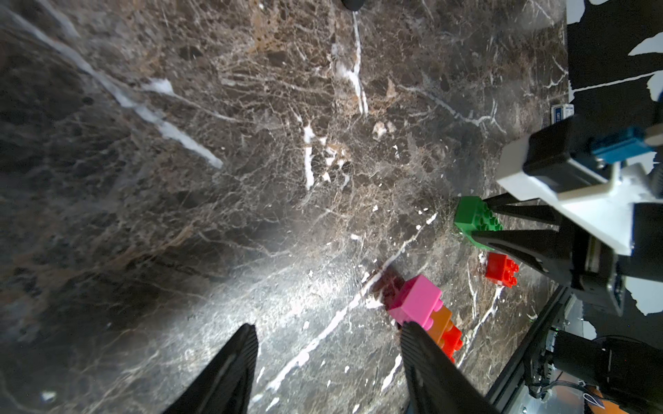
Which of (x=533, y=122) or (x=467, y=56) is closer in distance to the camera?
(x=467, y=56)

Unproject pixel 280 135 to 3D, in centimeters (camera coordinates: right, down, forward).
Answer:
(-2.7, -3.7, 14.1)

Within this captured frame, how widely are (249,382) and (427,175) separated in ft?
0.683

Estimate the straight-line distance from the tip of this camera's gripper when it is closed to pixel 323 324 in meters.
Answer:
0.073

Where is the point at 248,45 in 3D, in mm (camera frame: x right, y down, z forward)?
(-43, -82, 130)

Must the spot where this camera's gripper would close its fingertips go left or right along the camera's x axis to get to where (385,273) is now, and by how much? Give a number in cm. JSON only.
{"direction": "right", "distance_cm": 5.0}

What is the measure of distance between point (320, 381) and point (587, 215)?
19.9 centimetres

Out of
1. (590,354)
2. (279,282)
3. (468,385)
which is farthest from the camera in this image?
(590,354)

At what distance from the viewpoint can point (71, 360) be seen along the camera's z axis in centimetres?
9.3

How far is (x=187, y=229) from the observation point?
0.115 meters

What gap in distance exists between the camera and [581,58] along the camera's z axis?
53.3cm

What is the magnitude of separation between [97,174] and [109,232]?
0.076ft

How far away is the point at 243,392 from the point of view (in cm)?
8.3

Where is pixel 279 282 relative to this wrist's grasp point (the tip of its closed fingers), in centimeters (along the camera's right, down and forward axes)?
(-2.8, -0.3, 4.7)

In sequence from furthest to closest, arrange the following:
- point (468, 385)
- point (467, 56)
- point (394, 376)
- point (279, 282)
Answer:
point (467, 56) → point (394, 376) → point (279, 282) → point (468, 385)

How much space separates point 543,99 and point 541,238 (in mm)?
376

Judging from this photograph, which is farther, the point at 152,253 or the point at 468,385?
the point at 152,253

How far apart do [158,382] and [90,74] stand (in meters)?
0.131

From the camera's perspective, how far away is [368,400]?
0.187 meters

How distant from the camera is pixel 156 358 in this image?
0.357 ft

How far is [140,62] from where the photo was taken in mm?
104

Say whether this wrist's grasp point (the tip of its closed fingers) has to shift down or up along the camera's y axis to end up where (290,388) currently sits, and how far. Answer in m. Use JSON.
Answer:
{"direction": "down", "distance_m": 0.062}

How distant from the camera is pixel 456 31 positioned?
252 millimetres

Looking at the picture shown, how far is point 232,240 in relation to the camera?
0.417ft

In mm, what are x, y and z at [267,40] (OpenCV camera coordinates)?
(-34, -88, 136)

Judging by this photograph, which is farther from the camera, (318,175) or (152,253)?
(318,175)
